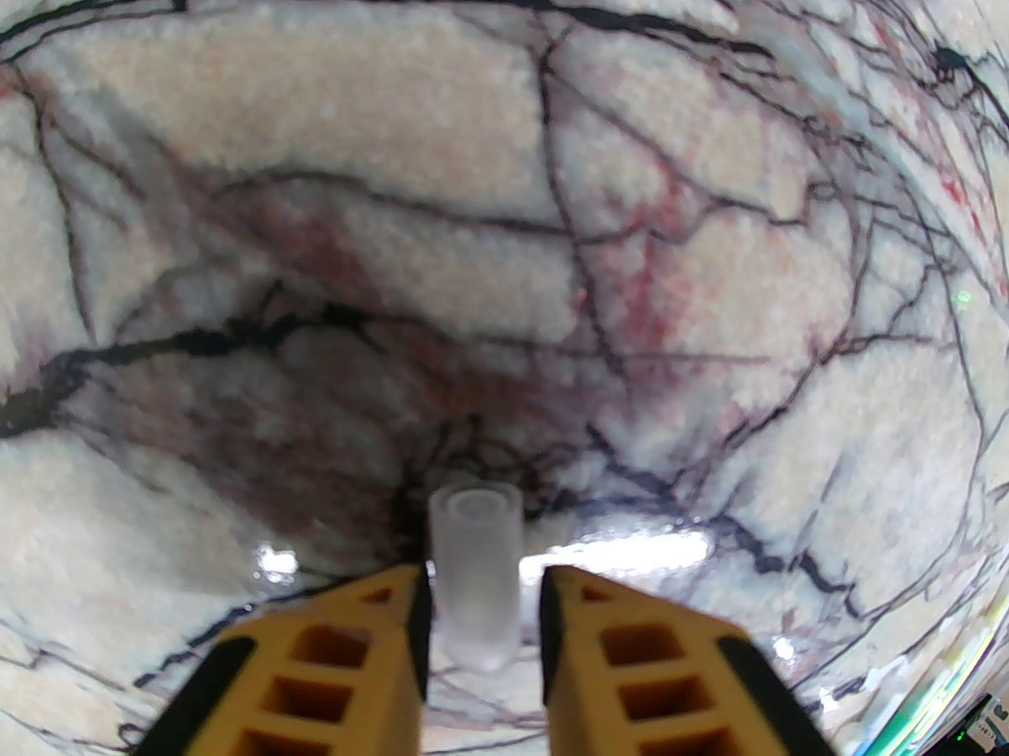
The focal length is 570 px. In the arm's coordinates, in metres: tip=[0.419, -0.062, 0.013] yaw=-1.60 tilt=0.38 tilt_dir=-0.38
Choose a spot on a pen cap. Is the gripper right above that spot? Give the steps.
Pen cap: pixel (474, 568)
Spot straight below the gripper: (458, 567)
Offset right in the picture: about 0.002 m
Offset up in the picture: about 0.002 m
Picture right, in the arm's axes = (cos(yaw), sin(yaw)) = (cos(-1.60), sin(-1.60)) = (-0.029, -1.000)
Picture up, in the arm's axes = (-sin(yaw), cos(yaw)) = (1.000, -0.029)
Move = offset right * picture right + offset up * picture up = 0.002 * (-0.029, -1.000) + 0.002 * (1.000, -0.029) = (0.002, -0.002) m
Target = tip + move = (0.419, -0.062) + (0.002, -0.002) = (0.421, -0.064) m
Length of the move = sqrt(0.002^2 + (-0.002)^2) = 0.003 m
Lined up (within 0.02 m)? 0.003 < 0.02, so yes
